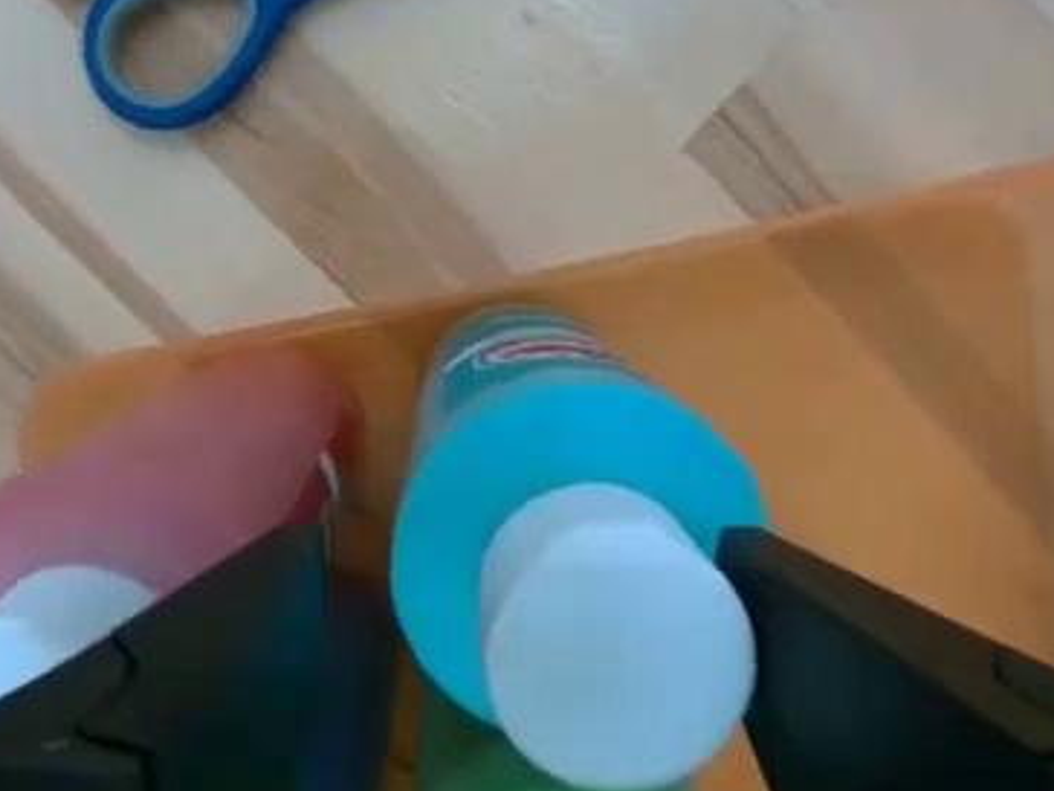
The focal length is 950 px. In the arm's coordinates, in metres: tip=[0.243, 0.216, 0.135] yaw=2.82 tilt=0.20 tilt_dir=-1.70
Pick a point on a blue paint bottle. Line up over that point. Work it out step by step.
Blue paint bottle: at (566, 557)
Spot straight below the gripper: (529, 565)
Error right in the image: about 0.002 m
Error up in the image: about 0.006 m
Image right, in the arm's axes = (cos(yaw), sin(yaw)) = (cos(2.82), sin(2.82)) = (-0.949, 0.316)
Image up, in the arm's axes = (-sin(yaw), cos(yaw)) = (-0.316, -0.949)
Move = error right * image right + error up * image up = 0.002 * (-0.949, 0.316) + 0.006 * (-0.316, -0.949) = (-0.004, -0.005) m
Goal = tip + move = (0.243, 0.216) + (-0.004, -0.005) = (0.239, 0.211) m
Length of the move = sqrt((-0.004)^2 + (-0.005)^2) = 0.006 m
Lined up to begin with (within 0.02 m)? 0.006 < 0.02, so yes
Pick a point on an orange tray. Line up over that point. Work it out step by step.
Orange tray: at (1014, 340)
Spot straight below the gripper: (529, 565)
Error right in the image: about 0.139 m
Error up in the image: about 0.012 m
Image right, in the arm's axes = (cos(yaw), sin(yaw)) = (cos(2.82), sin(2.82)) = (-0.949, 0.316)
Image up, in the arm's axes = (-sin(yaw), cos(yaw)) = (-0.316, -0.949)
Move = error right * image right + error up * image up = 0.139 * (-0.949, 0.316) + 0.012 * (-0.316, -0.949) = (-0.136, 0.033) m
Goal = tip + move = (0.243, 0.216) + (-0.136, 0.033) = (0.107, 0.249) m
Length of the move = sqrt((-0.136)^2 + 0.033^2) = 0.140 m
Lined up to begin with (within 0.02 m)? 0.140 >= 0.02, so no
